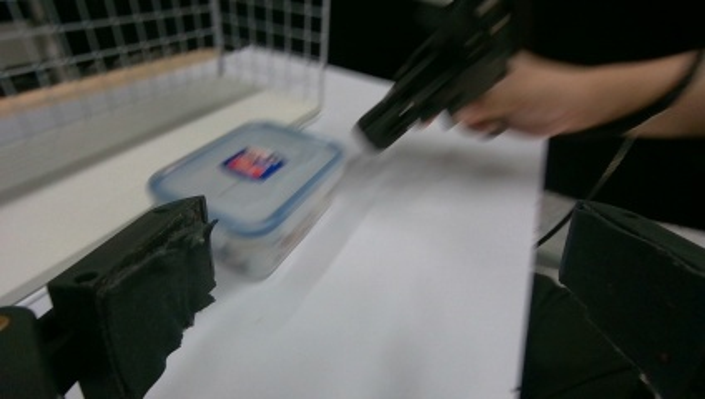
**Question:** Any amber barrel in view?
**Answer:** no

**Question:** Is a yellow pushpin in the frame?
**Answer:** no

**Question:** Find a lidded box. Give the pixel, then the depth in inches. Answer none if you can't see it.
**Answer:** (x=250, y=188), 9.0in

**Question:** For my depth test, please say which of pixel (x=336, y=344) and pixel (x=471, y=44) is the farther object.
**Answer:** I'd go with pixel (x=471, y=44).

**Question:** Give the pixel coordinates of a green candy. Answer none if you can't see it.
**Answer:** none

